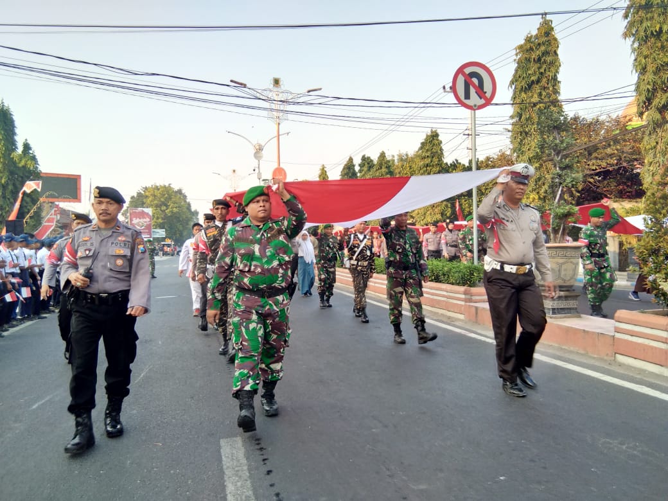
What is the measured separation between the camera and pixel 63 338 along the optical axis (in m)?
5.38

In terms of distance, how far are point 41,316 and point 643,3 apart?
2201 cm

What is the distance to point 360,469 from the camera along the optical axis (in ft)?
9.88

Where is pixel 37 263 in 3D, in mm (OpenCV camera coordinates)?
(-6775, 286, 11078)

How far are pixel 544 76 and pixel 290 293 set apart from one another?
26.2 meters

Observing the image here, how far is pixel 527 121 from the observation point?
2681cm

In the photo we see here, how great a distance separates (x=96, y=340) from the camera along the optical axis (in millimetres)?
3615

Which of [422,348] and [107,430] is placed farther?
[422,348]

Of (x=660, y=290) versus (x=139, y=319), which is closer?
(x=660, y=290)

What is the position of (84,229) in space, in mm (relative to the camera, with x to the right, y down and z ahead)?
(-1980, -166, 3846)

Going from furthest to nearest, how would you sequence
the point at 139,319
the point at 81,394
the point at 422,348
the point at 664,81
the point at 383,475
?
the point at 664,81 → the point at 139,319 → the point at 422,348 → the point at 81,394 → the point at 383,475

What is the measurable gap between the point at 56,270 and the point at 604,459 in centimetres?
539

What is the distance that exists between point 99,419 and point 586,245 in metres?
8.06

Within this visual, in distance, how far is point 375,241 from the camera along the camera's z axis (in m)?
12.1

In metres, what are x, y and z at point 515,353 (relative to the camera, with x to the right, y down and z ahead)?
(1.68, 0.95, 4.48)

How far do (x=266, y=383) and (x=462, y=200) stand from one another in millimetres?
28385

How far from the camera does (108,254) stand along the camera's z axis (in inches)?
146

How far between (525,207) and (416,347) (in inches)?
99.8

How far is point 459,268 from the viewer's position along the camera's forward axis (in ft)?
29.2

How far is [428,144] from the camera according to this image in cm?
3023

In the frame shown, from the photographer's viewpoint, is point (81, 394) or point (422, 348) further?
point (422, 348)

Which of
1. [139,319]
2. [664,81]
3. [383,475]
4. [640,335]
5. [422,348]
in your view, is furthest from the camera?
[664,81]

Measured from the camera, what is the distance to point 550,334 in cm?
620
